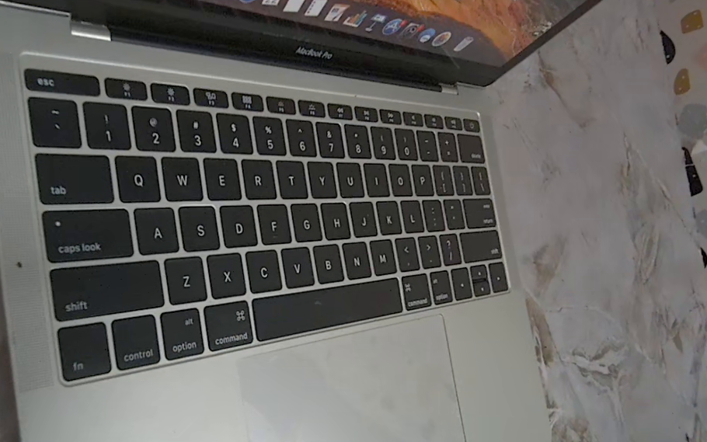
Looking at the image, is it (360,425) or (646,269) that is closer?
(360,425)

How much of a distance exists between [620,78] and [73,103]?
1.757 feet

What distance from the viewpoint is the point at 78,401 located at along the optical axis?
0.504ft

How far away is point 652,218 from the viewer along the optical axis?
0.57 metres

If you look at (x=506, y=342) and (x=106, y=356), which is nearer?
(x=106, y=356)

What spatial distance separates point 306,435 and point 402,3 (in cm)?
18.4

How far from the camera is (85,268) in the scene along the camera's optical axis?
0.16 m

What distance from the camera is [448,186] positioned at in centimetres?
33.9

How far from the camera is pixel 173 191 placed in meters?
0.20

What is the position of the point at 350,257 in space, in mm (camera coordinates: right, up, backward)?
(-4, -18, -264)

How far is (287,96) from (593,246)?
1.033ft

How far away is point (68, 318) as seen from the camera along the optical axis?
0.16m

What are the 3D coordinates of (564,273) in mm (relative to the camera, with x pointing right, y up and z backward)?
(145, -39, -432)

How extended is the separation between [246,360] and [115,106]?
106mm

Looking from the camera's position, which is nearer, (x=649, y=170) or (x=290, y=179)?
(x=290, y=179)

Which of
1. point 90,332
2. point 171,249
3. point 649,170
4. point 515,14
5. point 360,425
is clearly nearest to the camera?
point 90,332

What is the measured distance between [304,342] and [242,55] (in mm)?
124

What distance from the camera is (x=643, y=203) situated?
1.844ft

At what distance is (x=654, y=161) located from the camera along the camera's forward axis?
0.60 meters

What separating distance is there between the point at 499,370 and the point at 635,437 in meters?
0.19

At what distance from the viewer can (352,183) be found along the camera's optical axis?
27.6 cm

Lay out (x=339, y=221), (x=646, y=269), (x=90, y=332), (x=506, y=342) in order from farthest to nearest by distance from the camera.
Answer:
(x=646, y=269), (x=506, y=342), (x=339, y=221), (x=90, y=332)

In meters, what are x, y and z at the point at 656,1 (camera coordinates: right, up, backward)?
(0.333, 0.233, -0.752)
